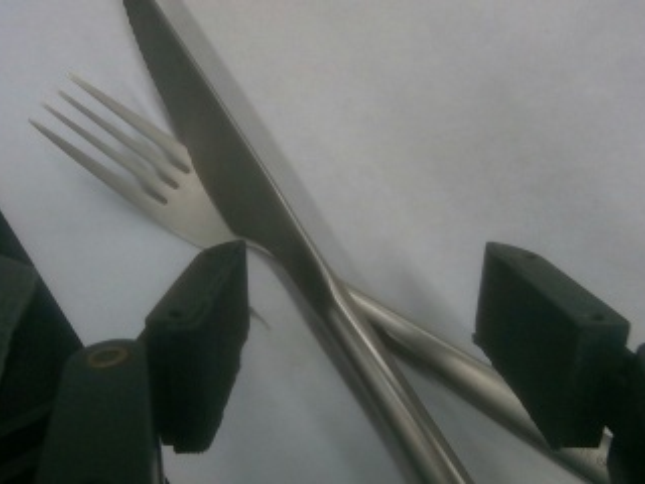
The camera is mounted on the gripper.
range the spot at pixel column 25, row 299 to the fork at pixel column 134, row 172 = 10 centimetres
the spot at pixel column 142, row 222 vs the spot at pixel column 25, row 299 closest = the spot at pixel column 142, row 222
camera range to the fork at pixel column 134, row 172 = 14 centimetres
sensor-to-knife at pixel column 240, row 190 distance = 13 centimetres
the spot at pixel column 440, row 126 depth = 14 centimetres
measured depth of the spot at pixel column 373, row 434 = 12 centimetres
measured distance the spot at pixel column 373, row 434 to the knife at pixel column 240, row 190 = 8 centimetres
the spot at pixel column 142, row 222 to the spot at pixel column 440, row 126 straight line = 10 centimetres
